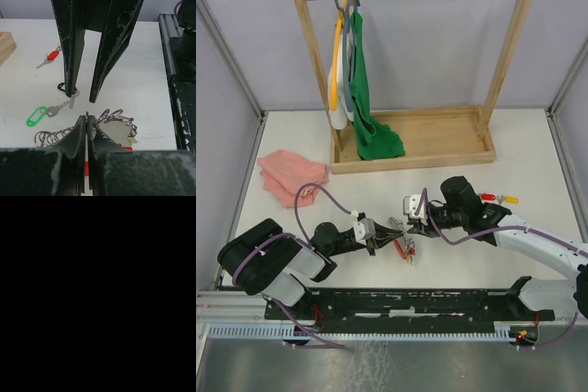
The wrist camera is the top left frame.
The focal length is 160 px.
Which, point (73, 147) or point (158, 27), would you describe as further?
point (158, 27)

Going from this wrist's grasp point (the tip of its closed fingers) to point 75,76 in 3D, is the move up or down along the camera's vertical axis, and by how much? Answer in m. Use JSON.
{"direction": "up", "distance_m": 0.039}

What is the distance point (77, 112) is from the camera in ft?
0.990

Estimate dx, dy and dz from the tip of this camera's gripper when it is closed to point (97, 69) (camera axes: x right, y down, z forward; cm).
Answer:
(1.0, -4.3, -1.4)

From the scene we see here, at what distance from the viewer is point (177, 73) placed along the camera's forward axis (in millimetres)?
365

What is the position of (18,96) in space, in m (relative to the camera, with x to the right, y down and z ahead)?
(-0.172, -0.004, 0.338)

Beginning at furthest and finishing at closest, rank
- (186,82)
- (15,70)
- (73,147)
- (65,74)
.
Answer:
(15,70), (186,82), (65,74), (73,147)

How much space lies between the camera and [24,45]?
502 mm

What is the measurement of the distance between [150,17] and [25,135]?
63.8cm

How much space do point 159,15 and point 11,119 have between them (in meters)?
0.645

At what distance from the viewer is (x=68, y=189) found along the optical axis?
0.047m

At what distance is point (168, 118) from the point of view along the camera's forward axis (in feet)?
0.946

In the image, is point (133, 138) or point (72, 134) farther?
point (133, 138)

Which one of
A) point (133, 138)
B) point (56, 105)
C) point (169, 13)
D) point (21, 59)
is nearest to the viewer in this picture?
point (133, 138)

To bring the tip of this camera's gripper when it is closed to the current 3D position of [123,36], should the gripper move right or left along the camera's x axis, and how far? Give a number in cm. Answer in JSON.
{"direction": "right", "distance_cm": 3.2}

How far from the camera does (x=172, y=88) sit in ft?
1.123

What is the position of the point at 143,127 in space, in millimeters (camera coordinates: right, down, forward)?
(77, 51, 276)

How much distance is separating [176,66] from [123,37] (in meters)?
0.287

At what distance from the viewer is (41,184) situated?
0.095 feet

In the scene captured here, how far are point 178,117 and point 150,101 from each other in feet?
0.187

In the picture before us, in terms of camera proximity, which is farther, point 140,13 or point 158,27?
point 140,13

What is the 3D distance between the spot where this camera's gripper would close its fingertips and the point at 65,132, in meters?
0.137

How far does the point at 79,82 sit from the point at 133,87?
0.120 m

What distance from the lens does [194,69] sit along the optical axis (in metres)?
0.353

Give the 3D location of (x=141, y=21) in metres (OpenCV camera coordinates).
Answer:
(0.160, -0.286, 0.600)

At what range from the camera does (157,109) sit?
30.3 cm

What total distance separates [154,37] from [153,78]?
0.678 feet
